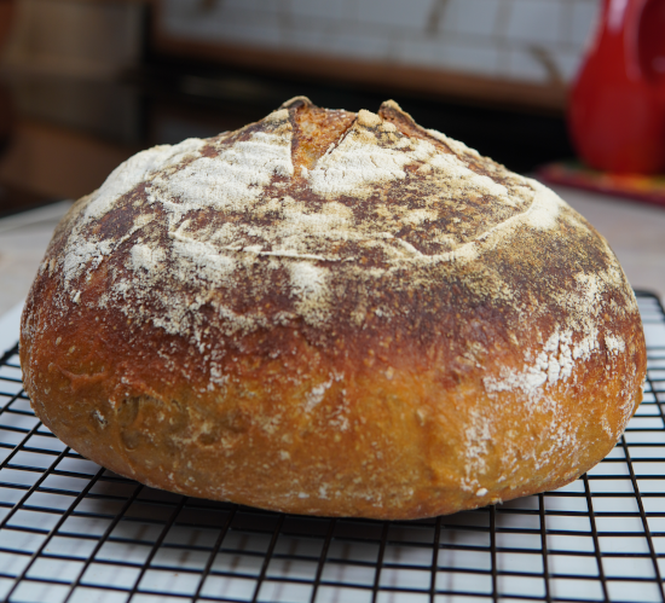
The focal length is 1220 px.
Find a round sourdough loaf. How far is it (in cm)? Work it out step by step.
Pixel: (330, 320)
Opposite edges: (25, 306), (640, 340)
Size in pixels = √((640 − 25)² + (340 − 306)²) = 616 px
Actual size ≈ 21.5 cm
Depth = focal length × actual size ÷ size in pixels = 1220 × 21.5 ÷ 616 = 42.6 cm
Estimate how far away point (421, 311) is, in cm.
41.7
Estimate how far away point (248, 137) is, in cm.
48.3
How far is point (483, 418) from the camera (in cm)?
41.6
